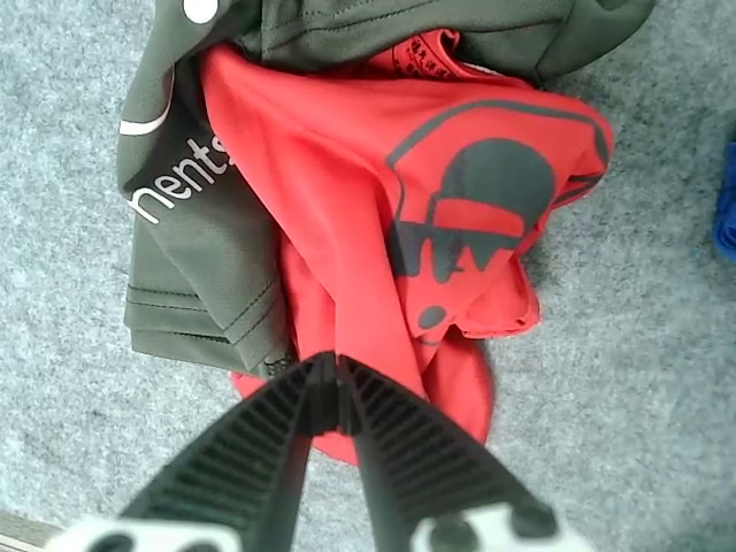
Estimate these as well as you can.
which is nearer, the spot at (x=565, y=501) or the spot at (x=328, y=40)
The spot at (x=328, y=40).
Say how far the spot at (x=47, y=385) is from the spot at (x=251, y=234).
Around 16.3cm.
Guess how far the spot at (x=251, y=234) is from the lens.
Around 19.7cm.
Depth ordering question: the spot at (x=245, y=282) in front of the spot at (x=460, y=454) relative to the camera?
Nope.
